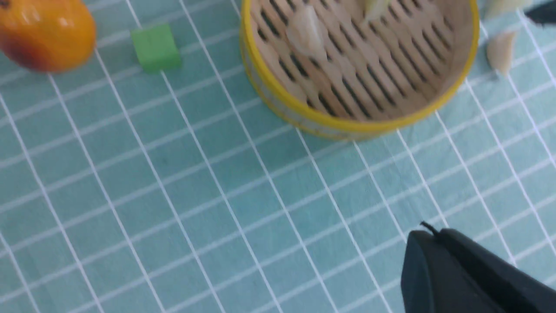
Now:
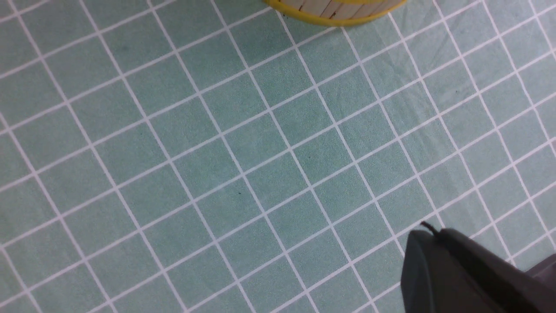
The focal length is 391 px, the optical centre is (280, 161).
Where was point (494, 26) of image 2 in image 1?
[496, 138]
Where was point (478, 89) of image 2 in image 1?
[479, 193]
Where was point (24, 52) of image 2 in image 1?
[81, 164]
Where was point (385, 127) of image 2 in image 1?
[390, 225]
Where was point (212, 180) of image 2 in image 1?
[231, 274]
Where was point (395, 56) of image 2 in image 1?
[401, 165]
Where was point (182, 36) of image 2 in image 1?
[213, 150]
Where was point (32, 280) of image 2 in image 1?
out of view
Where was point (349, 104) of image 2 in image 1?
[357, 207]
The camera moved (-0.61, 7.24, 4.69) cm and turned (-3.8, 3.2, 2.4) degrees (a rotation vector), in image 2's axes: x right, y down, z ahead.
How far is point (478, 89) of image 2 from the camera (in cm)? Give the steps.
Match in image 1: (479, 193)
Lens distortion: small
With the camera's turn undone = (479, 193) rotated by (3.8, -3.2, -2.4) degrees = (452, 159)
Disparity in y = 159 − 89 = 70 px
Pixels from centre = 159 − 161 = -2 px
Depth = (focal length × move down − pixels from centre × move ahead) / disparity = (391 × 7.24 − (-2) × 4.69) / 70 = (2830.84 − (-9.38)) / 70 = 2840.22 / 70 = 40.6 cm
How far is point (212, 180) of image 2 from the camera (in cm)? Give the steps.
Match in image 1: (231, 274)
Lens distortion: small
With the camera's turn undone = (231, 274) rotated by (3.8, -3.2, -2.4) degrees = (214, 250)
Disparity in y = 250 − 180 = 70 px
Pixels from centre = 250 − 161 = 89 px
Depth = (focal length × move down − pixels from centre × move ahead) / disparity = (391 × 7.24 − 89 × 4.69) / 70 = (2830.84 − 417.41) / 70 = 2413.43 / 70 = 34.5 cm
